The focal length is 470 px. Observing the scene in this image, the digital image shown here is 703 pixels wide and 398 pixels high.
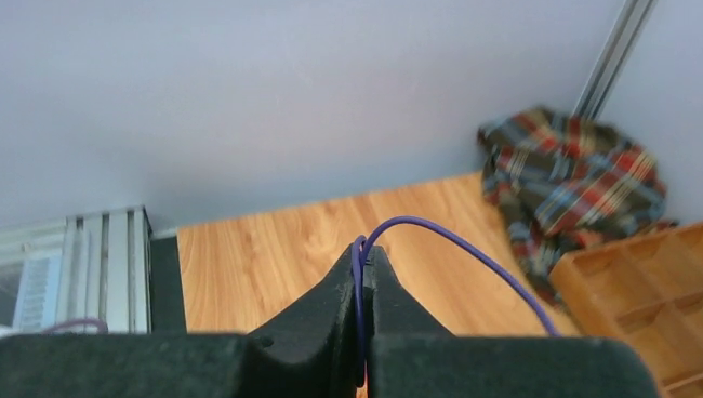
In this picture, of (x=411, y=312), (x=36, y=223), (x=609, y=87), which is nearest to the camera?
(x=411, y=312)

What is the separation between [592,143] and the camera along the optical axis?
2.381 ft

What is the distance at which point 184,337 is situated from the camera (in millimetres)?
35

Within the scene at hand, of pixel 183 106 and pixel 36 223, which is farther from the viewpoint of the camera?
pixel 36 223

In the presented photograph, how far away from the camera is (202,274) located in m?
0.578

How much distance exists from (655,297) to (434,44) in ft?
1.376

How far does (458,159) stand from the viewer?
784mm

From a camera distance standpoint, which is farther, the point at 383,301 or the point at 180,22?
the point at 180,22

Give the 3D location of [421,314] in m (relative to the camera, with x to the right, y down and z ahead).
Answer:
(0.014, 0.022, 0.088)

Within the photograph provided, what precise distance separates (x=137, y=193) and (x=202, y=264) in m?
0.139

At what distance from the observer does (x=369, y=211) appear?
2.207 ft

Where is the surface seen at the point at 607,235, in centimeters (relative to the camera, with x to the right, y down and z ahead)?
(35.4, 5.0, 61.6)

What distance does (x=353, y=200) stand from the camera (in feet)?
2.248

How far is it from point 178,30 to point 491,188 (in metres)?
0.470

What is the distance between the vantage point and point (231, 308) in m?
0.546

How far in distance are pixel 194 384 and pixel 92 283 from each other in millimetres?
604

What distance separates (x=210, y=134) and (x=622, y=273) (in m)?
0.554

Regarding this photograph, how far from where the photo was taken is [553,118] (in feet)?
2.487

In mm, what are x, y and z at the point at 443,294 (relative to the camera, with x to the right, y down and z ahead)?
(117, 120, 576)

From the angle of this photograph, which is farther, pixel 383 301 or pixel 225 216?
pixel 225 216

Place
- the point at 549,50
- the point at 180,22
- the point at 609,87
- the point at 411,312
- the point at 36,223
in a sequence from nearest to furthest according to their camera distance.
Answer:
the point at 411,312 < the point at 180,22 < the point at 36,223 < the point at 549,50 < the point at 609,87

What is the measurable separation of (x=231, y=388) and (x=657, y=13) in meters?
0.814

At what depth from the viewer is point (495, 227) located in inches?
26.12
